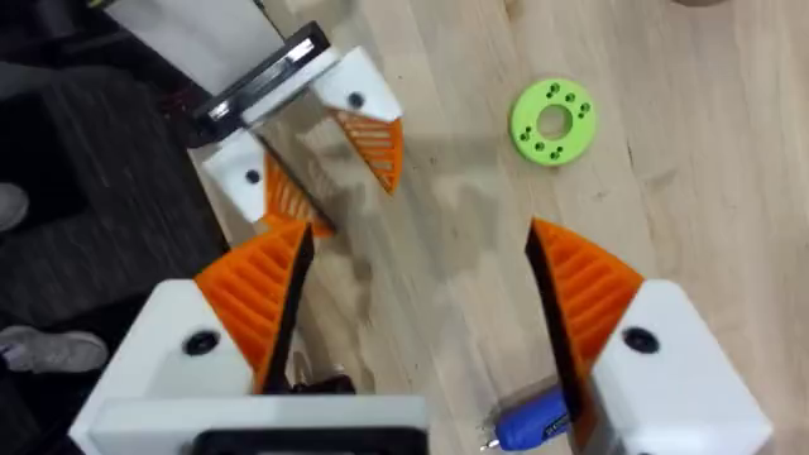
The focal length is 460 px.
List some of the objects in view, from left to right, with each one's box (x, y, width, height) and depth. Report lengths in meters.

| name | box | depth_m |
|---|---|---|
| gray shoe | [0, 326, 109, 47] | 1.266 |
| gray shoe | [0, 182, 29, 51] | 1.280 |
| blue screwdriver | [480, 387, 90, 64] | 0.529 |
| green plastic ring | [509, 78, 88, 89] | 0.477 |

